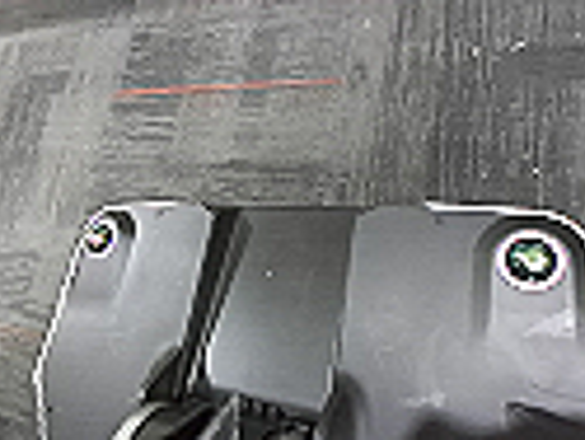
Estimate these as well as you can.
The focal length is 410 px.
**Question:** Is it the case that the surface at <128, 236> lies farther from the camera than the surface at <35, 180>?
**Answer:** No

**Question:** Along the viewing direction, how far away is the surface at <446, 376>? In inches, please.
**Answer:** 14.8

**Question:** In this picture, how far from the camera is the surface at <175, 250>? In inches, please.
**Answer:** 22.0

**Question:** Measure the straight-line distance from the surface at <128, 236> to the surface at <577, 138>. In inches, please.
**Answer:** 27.6

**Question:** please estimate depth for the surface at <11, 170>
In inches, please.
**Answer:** 45.7

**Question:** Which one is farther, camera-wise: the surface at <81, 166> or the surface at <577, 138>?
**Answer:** surface at <81, 166>

